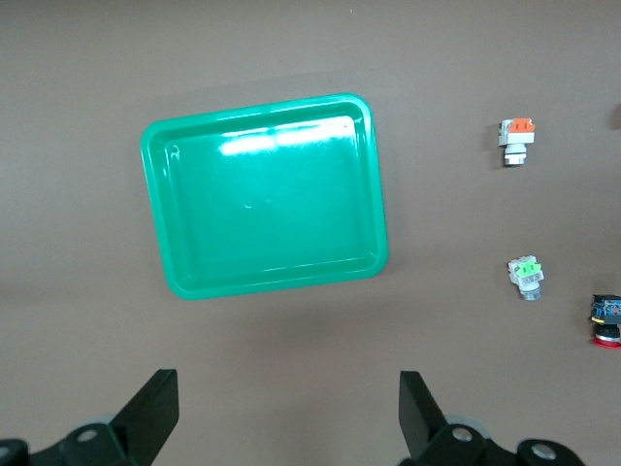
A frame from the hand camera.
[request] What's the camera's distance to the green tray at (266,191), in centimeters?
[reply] Roughly 56.7 cm.
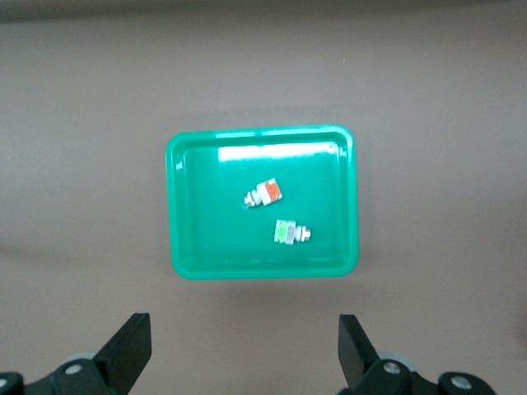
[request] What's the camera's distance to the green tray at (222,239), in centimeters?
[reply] Roughly 59.7 cm.
